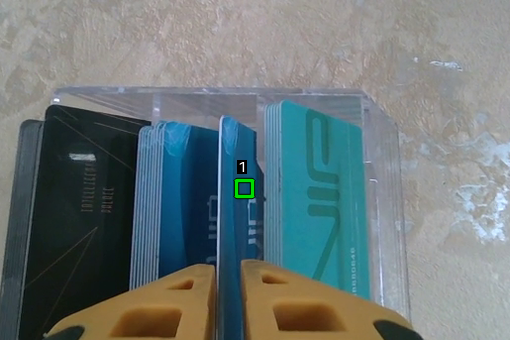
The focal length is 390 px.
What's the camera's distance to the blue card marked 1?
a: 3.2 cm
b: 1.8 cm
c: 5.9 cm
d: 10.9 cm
d
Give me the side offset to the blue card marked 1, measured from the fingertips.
0.5 cm to the right
